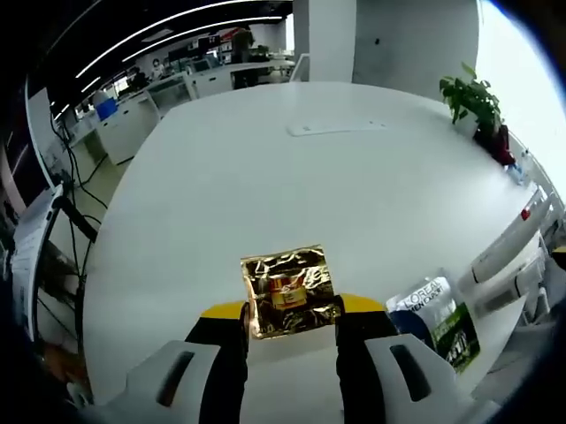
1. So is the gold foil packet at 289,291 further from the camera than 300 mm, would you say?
no
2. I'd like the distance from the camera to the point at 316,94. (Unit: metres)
0.629 m
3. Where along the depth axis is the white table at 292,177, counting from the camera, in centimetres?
29.4 cm
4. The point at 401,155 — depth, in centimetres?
33.8 cm
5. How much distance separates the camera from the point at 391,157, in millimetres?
332 mm
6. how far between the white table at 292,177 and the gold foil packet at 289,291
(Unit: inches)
8.3 in
